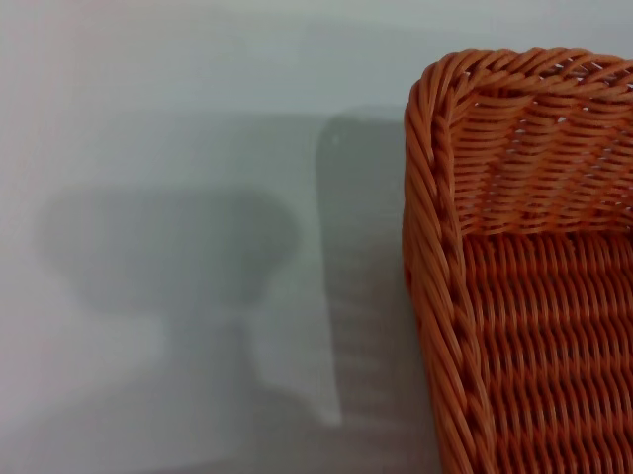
<question>Which is closest to the camera between pixel (330, 216) and pixel (600, 27)?</question>
<answer>pixel (330, 216)</answer>
<question>What's the z-distance of pixel (136, 434) from the camera, in mm? Just the number.</question>
<answer>234</answer>
<question>Find the depth of pixel (171, 370). Report lengths in mm. Just the number.</question>
<answer>246</answer>
<question>How far is it from pixel (19, 143) over to pixel (600, 27), in mm? Just the number.</question>
<answer>340</answer>
<question>Pixel (251, 152) — depth, in mm? Just the number.</question>
<answer>290</answer>
<question>So how far away from us is pixel (19, 143) in this picture, in mm? Just the number.</question>
<answer>265</answer>
<question>Measure the straight-line distance from pixel (330, 216) to pixel (200, 108). Report lengths in mm. Just the number.</question>
<answer>82</answer>
